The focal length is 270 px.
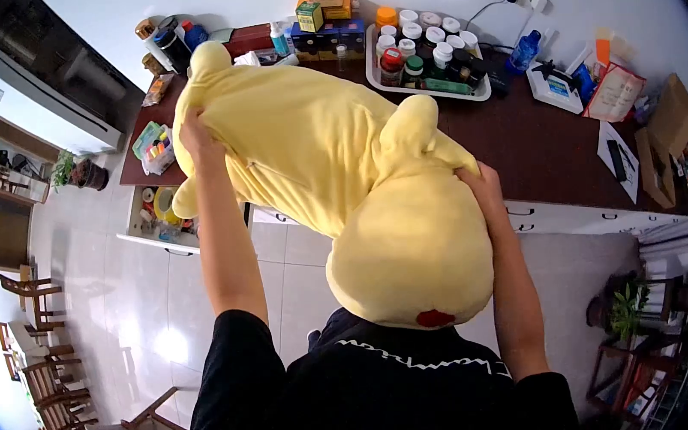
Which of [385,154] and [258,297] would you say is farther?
[385,154]

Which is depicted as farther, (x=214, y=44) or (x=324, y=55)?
(x=324, y=55)

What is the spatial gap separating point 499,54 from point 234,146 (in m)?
0.793

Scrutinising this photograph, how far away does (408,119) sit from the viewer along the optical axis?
341 millimetres

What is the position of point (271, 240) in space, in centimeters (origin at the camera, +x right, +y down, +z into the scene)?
(-37.5, 13.5, 133.6)

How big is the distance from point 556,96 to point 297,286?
1420mm

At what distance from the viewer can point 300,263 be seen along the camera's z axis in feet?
4.484

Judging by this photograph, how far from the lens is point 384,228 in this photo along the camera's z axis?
346mm

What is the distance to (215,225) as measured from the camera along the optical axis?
0.323m

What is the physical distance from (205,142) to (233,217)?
11.9 centimetres

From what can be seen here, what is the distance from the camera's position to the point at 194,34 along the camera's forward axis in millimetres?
574

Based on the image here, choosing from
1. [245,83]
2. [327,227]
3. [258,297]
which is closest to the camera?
[258,297]

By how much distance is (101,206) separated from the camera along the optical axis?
4.332ft

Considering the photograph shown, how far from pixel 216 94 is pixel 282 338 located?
1300mm

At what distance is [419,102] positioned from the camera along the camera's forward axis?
338 mm

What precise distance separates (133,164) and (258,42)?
0.540 meters

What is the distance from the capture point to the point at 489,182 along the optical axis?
0.359 metres

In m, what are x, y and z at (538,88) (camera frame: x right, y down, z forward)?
(0.583, -0.366, 0.556)

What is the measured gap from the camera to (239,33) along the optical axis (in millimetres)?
622

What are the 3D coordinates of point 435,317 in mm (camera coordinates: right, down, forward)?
(128, 144, 335)

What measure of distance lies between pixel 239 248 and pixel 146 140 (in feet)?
1.950

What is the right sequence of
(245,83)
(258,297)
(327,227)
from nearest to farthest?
(258,297)
(245,83)
(327,227)

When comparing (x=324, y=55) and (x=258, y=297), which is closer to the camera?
(x=258, y=297)
